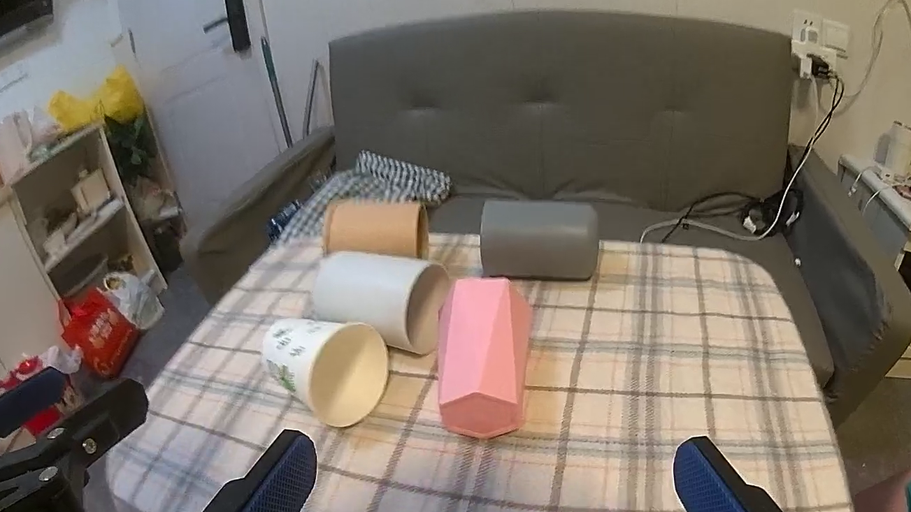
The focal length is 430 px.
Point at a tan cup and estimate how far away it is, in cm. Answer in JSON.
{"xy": [375, 228], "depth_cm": 37.0}
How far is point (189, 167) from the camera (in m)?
1.464
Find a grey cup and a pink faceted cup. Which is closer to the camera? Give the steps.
Grey cup: at (538, 240), depth ≈ 36.5 cm
Pink faceted cup: at (484, 355), depth ≈ 25.6 cm
Comparison: 25.6 < 36.5
Closer to the camera: pink faceted cup
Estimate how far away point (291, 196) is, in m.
1.001
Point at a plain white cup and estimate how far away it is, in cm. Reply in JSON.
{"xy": [377, 297], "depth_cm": 30.2}
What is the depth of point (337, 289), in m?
0.318
